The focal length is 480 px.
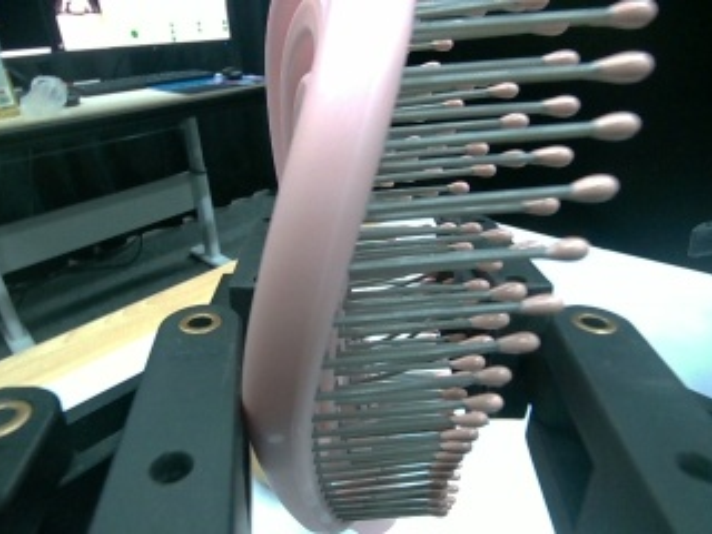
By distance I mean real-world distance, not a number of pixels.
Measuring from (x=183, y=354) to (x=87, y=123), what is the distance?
3.712ft

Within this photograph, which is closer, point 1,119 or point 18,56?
point 1,119

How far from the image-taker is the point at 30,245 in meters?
1.487

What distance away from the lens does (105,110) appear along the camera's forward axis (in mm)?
1074

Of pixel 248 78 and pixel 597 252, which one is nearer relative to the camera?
pixel 597 252

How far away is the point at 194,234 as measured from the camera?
2.219 m

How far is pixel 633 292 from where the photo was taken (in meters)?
0.482

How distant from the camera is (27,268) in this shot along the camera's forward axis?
1792mm

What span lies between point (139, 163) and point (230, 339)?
6.765 ft

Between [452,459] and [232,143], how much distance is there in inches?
95.76

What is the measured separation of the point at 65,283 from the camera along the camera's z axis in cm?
184.3

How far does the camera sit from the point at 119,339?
45.2cm

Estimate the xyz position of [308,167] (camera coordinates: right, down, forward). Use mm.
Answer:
(-6, -12, 56)

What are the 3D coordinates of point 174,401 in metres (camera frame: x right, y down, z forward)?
(-0.023, 0.017, 0.061)

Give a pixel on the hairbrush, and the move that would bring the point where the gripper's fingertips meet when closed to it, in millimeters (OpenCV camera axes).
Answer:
(334, 277), offset (-8, -1, -54)

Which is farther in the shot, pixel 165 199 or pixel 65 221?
pixel 165 199

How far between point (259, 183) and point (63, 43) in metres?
1.242

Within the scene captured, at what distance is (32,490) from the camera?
0.053 metres
